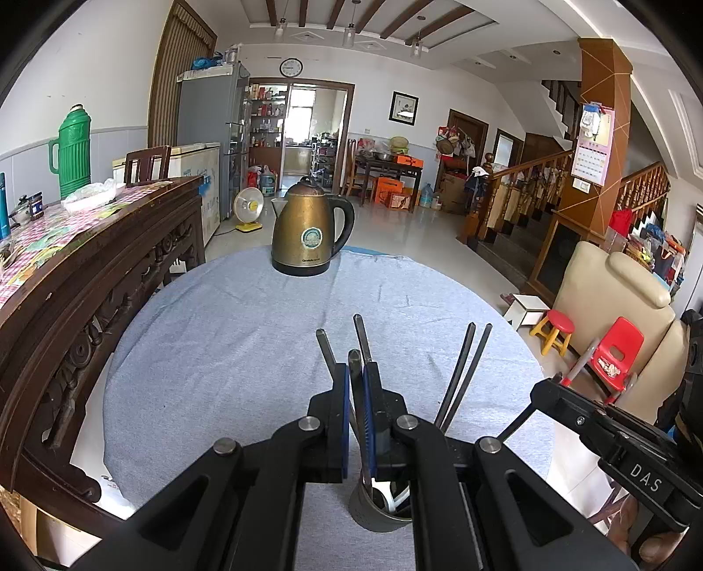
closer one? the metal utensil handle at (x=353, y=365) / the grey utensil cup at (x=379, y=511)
metal utensil handle
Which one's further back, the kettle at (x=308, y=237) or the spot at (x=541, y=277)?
spot at (x=541, y=277)
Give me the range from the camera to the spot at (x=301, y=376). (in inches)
16
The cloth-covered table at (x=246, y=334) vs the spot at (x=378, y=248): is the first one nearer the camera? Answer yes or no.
yes
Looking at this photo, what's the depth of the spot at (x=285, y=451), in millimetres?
66
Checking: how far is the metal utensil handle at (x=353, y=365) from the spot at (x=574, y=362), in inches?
82
